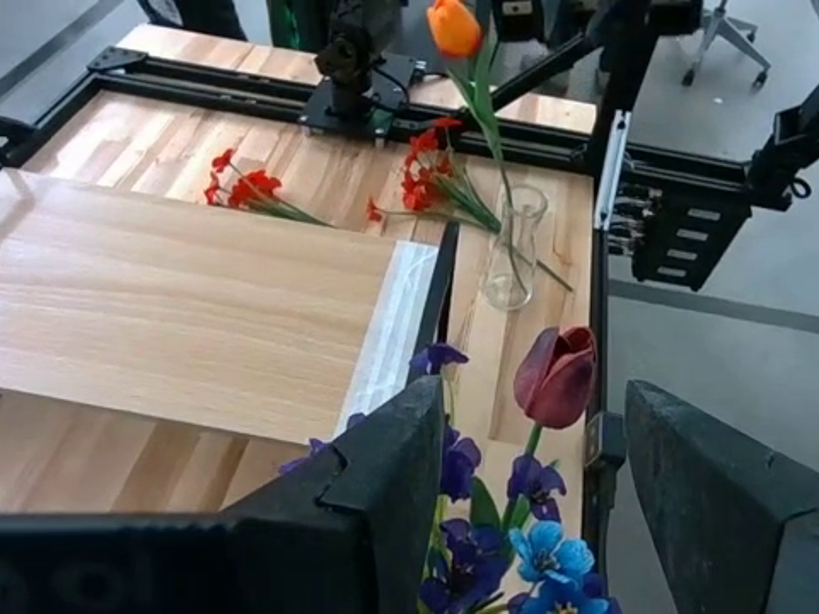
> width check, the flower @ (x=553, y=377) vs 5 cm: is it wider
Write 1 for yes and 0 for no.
0
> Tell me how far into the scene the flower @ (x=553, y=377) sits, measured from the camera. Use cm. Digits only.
23.5
